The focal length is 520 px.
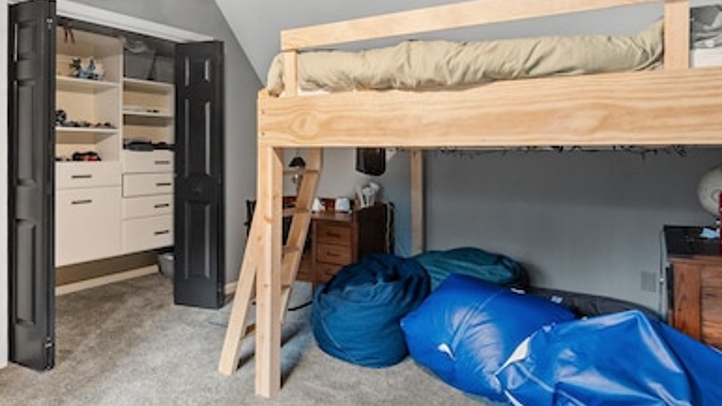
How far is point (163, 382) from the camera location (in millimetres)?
2464

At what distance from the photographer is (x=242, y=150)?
13.5 ft

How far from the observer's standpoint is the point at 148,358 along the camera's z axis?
275 centimetres

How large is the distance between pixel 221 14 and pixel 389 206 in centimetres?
201

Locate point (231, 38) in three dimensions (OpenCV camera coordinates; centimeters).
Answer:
(-104, -130, 399)

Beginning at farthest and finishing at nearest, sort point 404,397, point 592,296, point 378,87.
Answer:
point 592,296
point 404,397
point 378,87

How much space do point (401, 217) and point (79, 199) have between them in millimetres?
2545

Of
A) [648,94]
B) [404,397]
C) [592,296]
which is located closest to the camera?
[648,94]

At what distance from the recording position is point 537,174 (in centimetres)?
373

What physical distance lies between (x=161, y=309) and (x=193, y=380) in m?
1.29

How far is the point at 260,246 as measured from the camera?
7.81 ft

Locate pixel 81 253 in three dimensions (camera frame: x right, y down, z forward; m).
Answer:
(-2.17, 0.39, 3.89)

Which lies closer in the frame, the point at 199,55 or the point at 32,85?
the point at 32,85

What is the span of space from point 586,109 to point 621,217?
2.18 metres

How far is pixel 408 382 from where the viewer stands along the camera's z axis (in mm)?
2575

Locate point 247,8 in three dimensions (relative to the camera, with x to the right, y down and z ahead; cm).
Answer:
(-85, -145, 375)

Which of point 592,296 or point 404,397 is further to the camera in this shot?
point 592,296

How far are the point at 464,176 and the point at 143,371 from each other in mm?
2556

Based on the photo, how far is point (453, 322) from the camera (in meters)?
2.53

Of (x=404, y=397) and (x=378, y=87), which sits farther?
(x=404, y=397)

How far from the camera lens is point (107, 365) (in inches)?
103

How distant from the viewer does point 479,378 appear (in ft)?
7.82

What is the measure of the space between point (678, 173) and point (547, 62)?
221 cm
